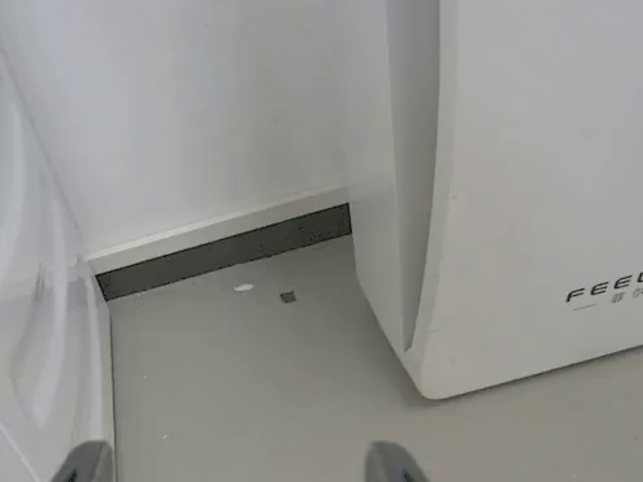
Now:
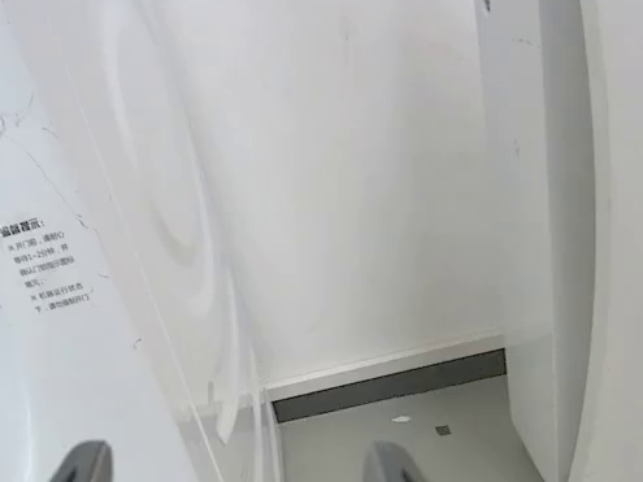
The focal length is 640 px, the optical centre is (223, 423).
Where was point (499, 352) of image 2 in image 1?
[343, 208]
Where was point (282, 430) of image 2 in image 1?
[110, 309]
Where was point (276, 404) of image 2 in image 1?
[100, 278]
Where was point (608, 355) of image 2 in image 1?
[455, 179]
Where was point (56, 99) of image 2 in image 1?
out of view
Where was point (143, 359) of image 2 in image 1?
out of view
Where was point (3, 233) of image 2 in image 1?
out of view
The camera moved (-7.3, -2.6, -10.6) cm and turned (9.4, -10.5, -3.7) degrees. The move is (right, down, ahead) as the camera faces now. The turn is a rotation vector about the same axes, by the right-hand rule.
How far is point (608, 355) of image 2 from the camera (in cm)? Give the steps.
Match in image 1: (455, 179)
Lens distortion: small
Without the rotation = (455, 179) rotated by (-9.4, 10.5, 3.7) degrees = (597, 297)
Disparity in y = 297 - 355 = -58 px
Pixels from centre = 297 - 423 = -126 px
Depth = (focal length · move down - pixels from centre · move ahead) / disparity = (640 · (-2.6) - (-126) · (-10.6)) / (-58) = (-1664 - 1335.6) / (-58) = -2999.6 / (-58) = 51.7 cm
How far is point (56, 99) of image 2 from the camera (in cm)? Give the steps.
Match in image 1: out of view, so can't triangulate
Estimated depth ≈ 29.3 cm
